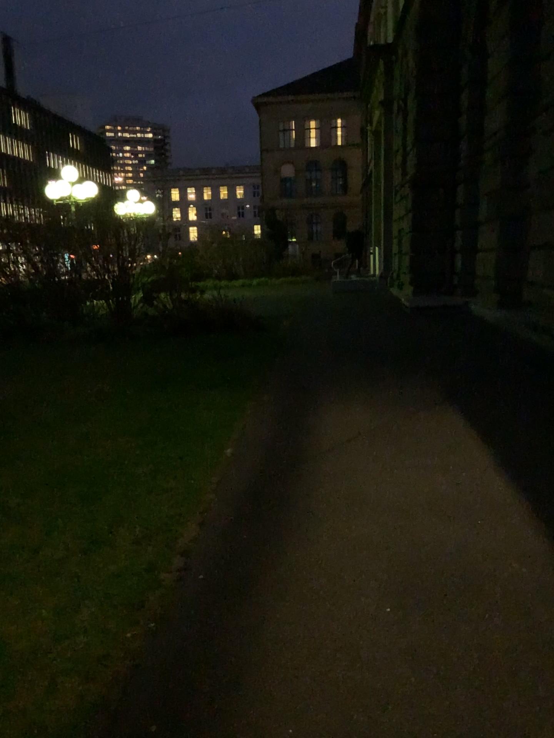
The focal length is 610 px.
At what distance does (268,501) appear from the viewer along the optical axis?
3.58 metres

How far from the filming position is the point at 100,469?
4.12m

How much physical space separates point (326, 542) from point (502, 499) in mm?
1121

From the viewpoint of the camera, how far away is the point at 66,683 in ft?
6.95

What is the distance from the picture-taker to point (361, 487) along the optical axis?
372 cm

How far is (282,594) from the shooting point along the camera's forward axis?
8.63 ft

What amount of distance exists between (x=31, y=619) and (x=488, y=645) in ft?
5.82

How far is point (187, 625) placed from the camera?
8.03 feet

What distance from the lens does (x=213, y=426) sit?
4.99 m

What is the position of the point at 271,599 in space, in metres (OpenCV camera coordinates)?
(-0.02, 1.01, 2.59)

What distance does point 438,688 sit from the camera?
204 cm

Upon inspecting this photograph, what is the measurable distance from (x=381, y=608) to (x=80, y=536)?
63.5 inches

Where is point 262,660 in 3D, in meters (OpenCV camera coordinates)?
(-0.05, 1.09, 2.22)

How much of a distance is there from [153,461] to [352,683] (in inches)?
97.5

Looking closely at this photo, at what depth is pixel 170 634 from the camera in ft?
7.86

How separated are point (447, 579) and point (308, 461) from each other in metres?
1.63

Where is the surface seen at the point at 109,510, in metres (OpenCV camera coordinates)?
(-0.95, 0.86, 3.50)
